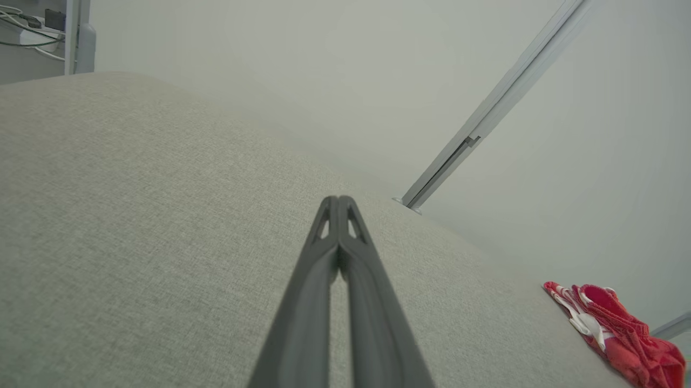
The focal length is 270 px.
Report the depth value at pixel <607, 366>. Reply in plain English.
Approximately 0.383 metres.
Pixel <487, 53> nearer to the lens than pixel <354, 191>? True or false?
false
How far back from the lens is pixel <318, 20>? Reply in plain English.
0.602 metres.
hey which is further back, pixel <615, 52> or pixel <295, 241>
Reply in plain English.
I'd go with pixel <615, 52>.
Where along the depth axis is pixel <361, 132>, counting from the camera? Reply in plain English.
Around 0.717 metres.
